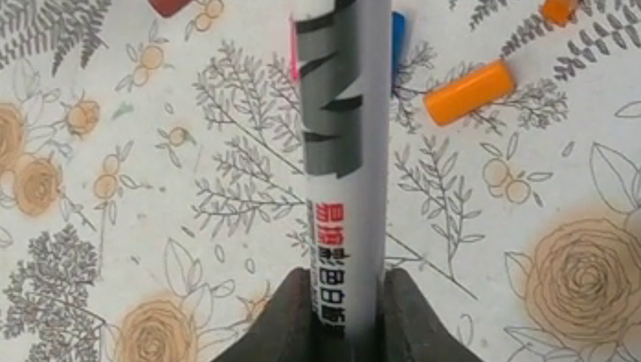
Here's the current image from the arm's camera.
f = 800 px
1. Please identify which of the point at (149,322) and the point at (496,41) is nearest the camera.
The point at (496,41).
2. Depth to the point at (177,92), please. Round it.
35 cm.
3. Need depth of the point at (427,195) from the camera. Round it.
28 cm.
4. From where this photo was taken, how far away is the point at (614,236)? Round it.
25 cm.
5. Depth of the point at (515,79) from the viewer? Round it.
28 cm.
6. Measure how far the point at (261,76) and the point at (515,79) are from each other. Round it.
11 cm.
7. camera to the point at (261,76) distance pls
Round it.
33 cm.
